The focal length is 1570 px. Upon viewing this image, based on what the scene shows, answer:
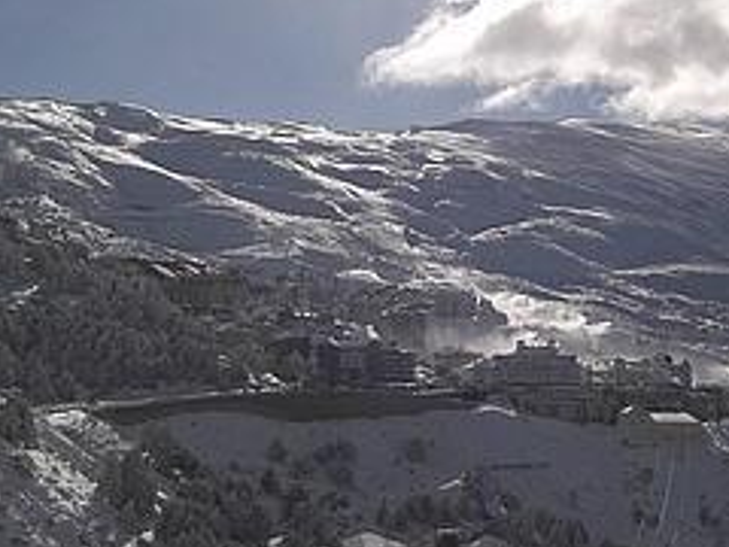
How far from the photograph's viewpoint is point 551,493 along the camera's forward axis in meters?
64.6

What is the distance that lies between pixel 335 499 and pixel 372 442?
623cm

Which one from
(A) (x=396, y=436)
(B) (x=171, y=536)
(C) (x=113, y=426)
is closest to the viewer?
(B) (x=171, y=536)

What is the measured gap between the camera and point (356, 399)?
68564 mm

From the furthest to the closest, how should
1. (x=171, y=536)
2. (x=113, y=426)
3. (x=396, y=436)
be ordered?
1. (x=396, y=436)
2. (x=113, y=426)
3. (x=171, y=536)

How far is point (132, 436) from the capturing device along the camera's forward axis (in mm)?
54660

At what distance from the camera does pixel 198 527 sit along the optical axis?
1730 inches

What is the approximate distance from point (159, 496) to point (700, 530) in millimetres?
26353

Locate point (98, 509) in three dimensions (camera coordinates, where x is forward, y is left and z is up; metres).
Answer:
(43.74, 7.29, -6.49)

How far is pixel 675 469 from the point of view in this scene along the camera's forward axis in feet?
222

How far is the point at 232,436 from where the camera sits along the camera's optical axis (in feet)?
201

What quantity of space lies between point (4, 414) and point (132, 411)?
1366 centimetres

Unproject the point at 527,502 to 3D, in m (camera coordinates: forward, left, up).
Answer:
(63.35, -6.60, -9.32)

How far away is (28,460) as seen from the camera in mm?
43918

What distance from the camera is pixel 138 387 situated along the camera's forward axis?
7425 cm

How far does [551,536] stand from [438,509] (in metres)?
4.42

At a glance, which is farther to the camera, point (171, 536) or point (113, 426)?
point (113, 426)

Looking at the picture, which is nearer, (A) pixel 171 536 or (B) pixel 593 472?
(A) pixel 171 536

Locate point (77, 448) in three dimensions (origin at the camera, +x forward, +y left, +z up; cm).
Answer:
(4934, 886, -543)

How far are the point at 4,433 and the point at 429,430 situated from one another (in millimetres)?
26386

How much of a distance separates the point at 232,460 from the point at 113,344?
1948 cm

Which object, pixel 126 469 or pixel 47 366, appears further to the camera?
pixel 47 366

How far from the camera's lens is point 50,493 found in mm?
43120
